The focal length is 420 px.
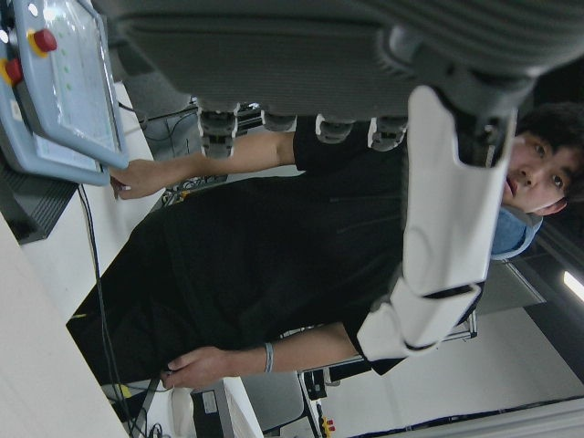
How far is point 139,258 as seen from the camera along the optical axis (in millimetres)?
877

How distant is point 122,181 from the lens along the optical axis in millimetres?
837

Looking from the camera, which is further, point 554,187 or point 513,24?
point 554,187

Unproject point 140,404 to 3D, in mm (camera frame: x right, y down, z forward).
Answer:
(-306, 374, 841)

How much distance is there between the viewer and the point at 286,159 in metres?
0.942

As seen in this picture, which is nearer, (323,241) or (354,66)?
(354,66)

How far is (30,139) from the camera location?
494 mm

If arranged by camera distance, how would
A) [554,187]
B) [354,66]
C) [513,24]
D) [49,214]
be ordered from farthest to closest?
[554,187]
[49,214]
[354,66]
[513,24]

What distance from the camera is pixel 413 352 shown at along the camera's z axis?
0.455ft

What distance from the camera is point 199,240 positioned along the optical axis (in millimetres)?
861

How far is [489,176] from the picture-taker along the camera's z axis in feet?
0.269

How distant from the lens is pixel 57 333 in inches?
21.03

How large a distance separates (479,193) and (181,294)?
0.822 metres

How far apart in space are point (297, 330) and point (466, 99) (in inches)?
33.62

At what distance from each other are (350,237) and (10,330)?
0.579 m

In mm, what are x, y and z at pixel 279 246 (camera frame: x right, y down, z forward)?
(-28, 60, 851)

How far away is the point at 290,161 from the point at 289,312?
13.12 inches

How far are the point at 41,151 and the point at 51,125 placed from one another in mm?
37

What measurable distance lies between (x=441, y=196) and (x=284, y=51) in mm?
43

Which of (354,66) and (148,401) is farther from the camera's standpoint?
(148,401)

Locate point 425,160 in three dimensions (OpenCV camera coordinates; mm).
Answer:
(27, -12, 85)

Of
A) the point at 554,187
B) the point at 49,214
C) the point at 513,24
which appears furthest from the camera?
the point at 554,187

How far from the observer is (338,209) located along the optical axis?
0.860m
